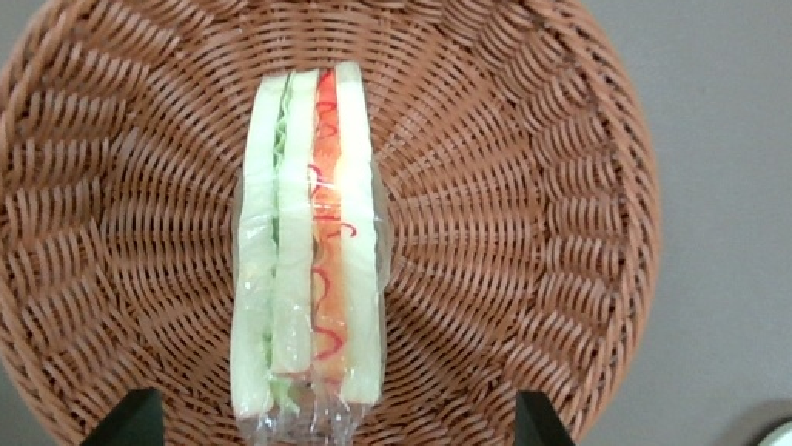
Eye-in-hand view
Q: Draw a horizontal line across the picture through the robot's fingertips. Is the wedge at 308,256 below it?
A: no
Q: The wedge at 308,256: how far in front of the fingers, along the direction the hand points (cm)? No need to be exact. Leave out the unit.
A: 5
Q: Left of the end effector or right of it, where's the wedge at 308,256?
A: left
